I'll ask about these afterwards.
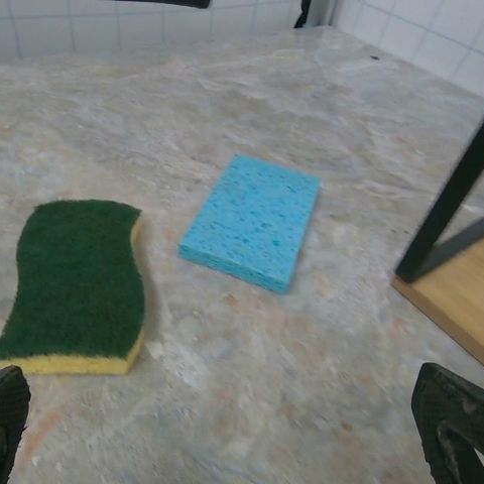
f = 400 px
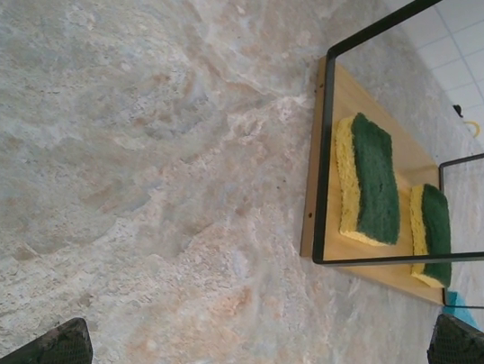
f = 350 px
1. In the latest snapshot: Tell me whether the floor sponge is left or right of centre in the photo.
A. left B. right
B. right
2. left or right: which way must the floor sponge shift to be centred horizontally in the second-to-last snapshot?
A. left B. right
B. right
